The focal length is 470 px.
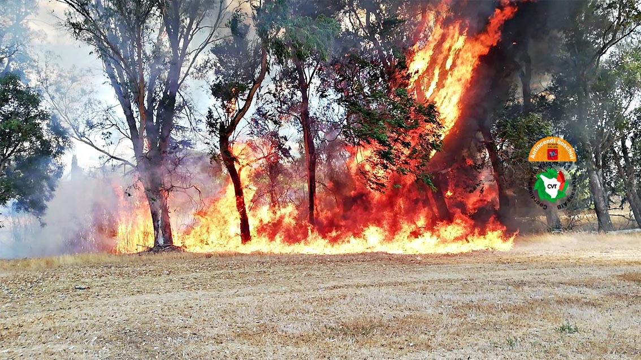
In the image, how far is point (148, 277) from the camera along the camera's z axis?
954cm

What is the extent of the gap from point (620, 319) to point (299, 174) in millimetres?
15470

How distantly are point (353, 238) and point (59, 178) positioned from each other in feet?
44.2

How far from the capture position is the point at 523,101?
748 inches

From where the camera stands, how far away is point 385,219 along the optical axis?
700 inches

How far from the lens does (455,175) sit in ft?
59.9

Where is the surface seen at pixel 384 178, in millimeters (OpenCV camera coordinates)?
(2140, -66, 15656)

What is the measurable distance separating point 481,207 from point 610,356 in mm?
14863

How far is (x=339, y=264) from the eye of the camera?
10938 millimetres

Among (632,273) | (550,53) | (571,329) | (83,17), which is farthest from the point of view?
(550,53)

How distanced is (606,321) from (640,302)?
150cm

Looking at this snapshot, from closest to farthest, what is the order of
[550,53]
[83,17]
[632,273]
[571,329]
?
[571,329] < [632,273] < [83,17] < [550,53]

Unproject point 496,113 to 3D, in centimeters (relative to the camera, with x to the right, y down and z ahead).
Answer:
(674, -256, 1797)

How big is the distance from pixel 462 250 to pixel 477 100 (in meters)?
6.09

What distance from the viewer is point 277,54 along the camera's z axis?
14.0 m

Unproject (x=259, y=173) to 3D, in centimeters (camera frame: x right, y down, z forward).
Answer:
(-253, -27, 1934)

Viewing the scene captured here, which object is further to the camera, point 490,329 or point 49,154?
point 49,154

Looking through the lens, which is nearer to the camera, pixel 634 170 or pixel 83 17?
pixel 83 17

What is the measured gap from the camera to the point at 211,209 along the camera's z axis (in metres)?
18.0

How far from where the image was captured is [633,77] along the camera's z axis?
703 inches

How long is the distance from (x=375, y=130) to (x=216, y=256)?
5744mm

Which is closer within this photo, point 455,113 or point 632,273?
point 632,273

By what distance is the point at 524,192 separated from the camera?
748 inches
